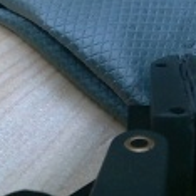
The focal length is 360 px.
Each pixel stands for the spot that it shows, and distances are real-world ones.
Compute the norm of the vector from the spot at (27, 46) to the spot at (113, 41). No need to be exact.
Answer:
approx. 43 millimetres
In terms of distance from the camera, by what margin does the spot at (42, 190) exceed the spot at (191, 171)? No need to be exact.
Answer:
approx. 37 millimetres
Tell me how far into the scene the spot at (19, 86) sits, measured from the camera. No need to be exact.
Answer:
approx. 130 millimetres
Tell me the distance between the camera and the spot at (27, 46). No need to be exact.
Answer:
approx. 137 millimetres
What is the distance between the camera and the spot at (89, 24)? No need to be exact.
Answer:
approx. 108 millimetres
